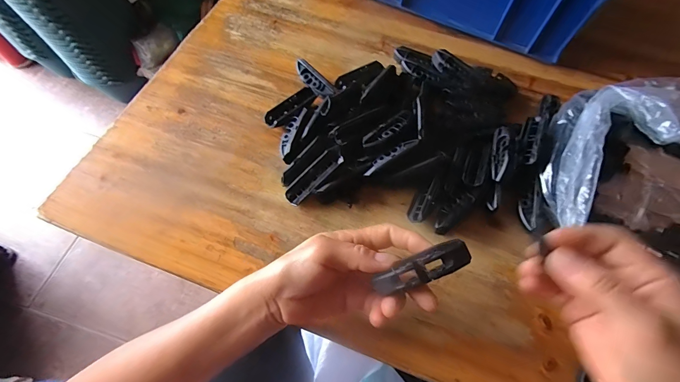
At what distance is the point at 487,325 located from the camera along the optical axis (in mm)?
296

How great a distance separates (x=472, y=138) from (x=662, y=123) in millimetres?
168

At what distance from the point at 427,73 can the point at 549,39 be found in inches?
6.92

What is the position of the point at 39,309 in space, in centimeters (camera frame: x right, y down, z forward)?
(-92.7, 36.7, 101.1)

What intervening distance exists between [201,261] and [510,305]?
0.999 ft

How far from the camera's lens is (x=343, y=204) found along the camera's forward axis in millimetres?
354

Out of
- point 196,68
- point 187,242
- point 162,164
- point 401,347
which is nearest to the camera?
point 401,347

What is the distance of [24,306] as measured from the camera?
99.8 cm

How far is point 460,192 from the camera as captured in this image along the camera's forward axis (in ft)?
1.12

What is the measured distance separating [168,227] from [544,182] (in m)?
0.39

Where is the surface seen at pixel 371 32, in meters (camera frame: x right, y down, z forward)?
(0.046, -0.232, 0.478)

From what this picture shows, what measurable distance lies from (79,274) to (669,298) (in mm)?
1428

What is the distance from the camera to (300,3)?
507 millimetres

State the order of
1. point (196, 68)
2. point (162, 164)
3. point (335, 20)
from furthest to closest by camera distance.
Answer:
point (335, 20) > point (196, 68) > point (162, 164)

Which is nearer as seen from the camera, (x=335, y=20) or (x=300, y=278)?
(x=300, y=278)

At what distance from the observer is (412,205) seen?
1.137 ft

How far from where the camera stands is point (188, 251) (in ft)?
1.07

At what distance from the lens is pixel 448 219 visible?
33.0 cm

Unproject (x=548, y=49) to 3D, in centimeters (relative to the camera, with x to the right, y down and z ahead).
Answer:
(28.6, -19.4, 44.9)

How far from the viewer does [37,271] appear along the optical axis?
1.09m

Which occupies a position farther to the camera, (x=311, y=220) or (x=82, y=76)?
(x=82, y=76)

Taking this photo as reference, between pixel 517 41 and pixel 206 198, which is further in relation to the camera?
pixel 517 41

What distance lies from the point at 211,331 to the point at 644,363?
284 mm
